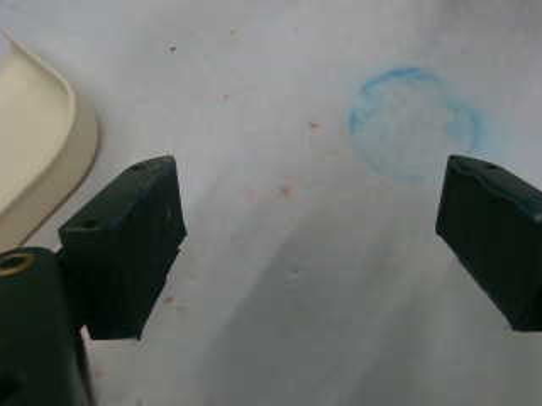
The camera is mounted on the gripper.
Tell me whether the spot at (370, 234) is closer to the camera than the spot at (65, 151). (Y/N)
Answer: Y
What is the depth value of the spot at (166, 39), in centimetres?
Answer: 18.2 cm
Measure the straight-line distance from the spot at (166, 39) to the spot at (500, 104). I need it in centimetres.
Answer: 15.1 cm
Is the spot at (500, 104) at less than 10 cm from the camera? (Y/N)
Answer: N
What depth does the camera see the spot at (231, 351) at, in centimetres?
Answer: 11.8 cm
